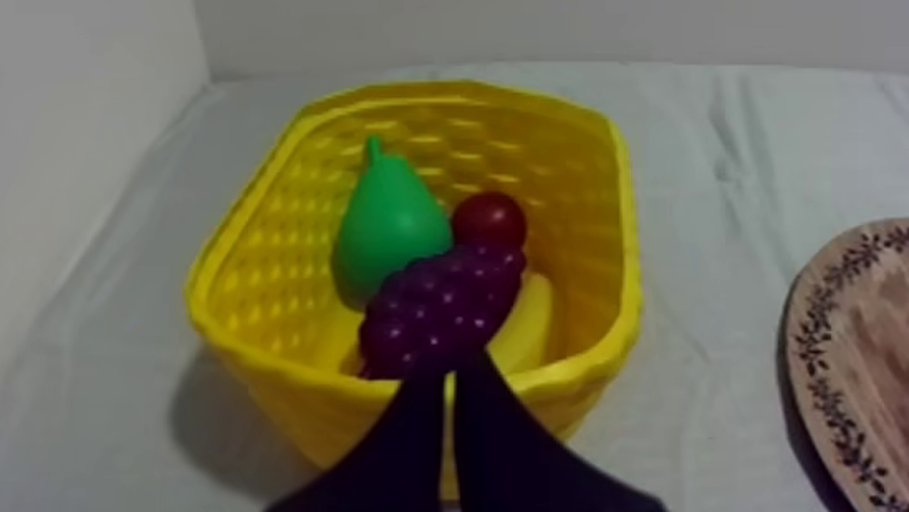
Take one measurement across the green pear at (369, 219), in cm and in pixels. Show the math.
Actual span: about 6.5 cm
Edges: (333, 246), (423, 182)
Apparent span = sqrt((423 - 333)^2 + (246 - 182)^2) = 110 px
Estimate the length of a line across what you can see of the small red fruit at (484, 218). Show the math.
Actual span: about 4.5 cm
Edges: (452, 214), (525, 225)
Apparent span = sqrt((525 - 452)^2 + (225 - 214)^2) = 74 px
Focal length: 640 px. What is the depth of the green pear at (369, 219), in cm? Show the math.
Distance = focal length * actual span / apparent span = 640 * 6.5 / 110 = 37.8 cm
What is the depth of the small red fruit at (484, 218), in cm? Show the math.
Distance = focal length * actual span / apparent span = 640 * 4.5 / 74 = 38.9 cm
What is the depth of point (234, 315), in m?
0.278
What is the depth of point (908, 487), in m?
0.228
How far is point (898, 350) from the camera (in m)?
0.293
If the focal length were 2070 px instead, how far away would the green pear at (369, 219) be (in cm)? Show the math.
Distance = focal length * actual span / apparent span = 2070 * 6.5 / 110 = 122.3 cm
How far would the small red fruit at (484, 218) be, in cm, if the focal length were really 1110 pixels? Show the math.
Distance = focal length * actual span / apparent span = 1110 * 4.5 / 74 = 67.5 cm
